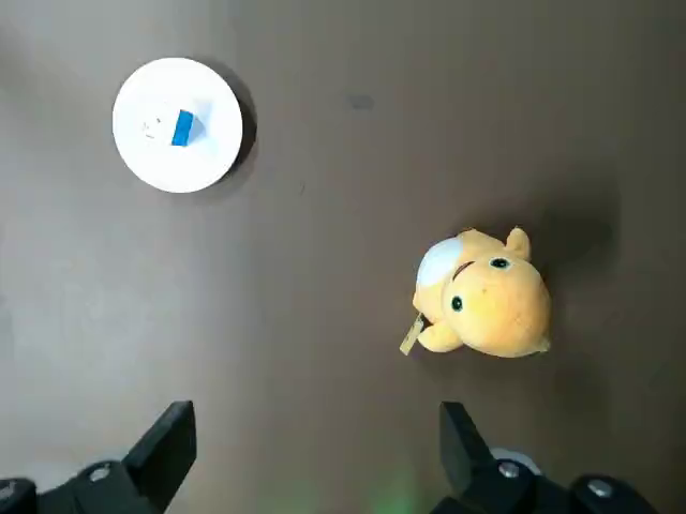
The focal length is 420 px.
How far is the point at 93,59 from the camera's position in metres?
0.586

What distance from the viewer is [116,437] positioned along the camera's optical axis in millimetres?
671

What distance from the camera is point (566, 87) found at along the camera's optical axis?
58.6 cm

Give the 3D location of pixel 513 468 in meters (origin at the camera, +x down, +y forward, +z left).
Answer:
(0.048, 0.095, -0.039)

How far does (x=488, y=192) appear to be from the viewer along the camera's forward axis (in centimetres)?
60.9

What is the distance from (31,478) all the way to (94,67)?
2.171 ft

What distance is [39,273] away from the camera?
63.3cm

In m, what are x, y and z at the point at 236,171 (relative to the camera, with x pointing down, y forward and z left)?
(-0.128, 0.608, 0.158)

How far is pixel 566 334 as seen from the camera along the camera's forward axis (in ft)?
2.097

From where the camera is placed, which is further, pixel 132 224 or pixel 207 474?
pixel 207 474

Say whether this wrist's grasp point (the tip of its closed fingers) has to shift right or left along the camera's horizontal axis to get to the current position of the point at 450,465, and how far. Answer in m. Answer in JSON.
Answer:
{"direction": "right", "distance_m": 0.041}

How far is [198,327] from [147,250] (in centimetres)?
14.1

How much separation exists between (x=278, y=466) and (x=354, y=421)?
0.148 meters

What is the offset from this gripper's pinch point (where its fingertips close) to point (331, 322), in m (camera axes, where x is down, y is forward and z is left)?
(0.044, 0.484, 0.011)

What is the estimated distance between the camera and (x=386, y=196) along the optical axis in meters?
0.611

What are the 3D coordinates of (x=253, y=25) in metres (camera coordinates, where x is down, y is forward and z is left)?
(-0.328, 0.578, 0.127)

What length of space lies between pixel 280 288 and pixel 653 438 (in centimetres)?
64.3

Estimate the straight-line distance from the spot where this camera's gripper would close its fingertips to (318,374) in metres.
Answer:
0.513

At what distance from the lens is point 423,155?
1.976ft

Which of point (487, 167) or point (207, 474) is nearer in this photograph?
point (487, 167)

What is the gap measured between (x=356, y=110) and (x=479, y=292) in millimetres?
325

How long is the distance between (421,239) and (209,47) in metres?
0.410

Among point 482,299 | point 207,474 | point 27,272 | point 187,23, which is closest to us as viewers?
point 482,299

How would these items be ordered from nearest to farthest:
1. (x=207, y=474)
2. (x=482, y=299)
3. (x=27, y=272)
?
(x=482, y=299) → (x=27, y=272) → (x=207, y=474)

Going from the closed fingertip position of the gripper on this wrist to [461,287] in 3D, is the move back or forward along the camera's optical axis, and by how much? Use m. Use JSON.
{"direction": "forward", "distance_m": 0.282}

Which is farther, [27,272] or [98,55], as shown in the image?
[27,272]

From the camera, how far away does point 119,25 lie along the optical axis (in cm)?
57.9
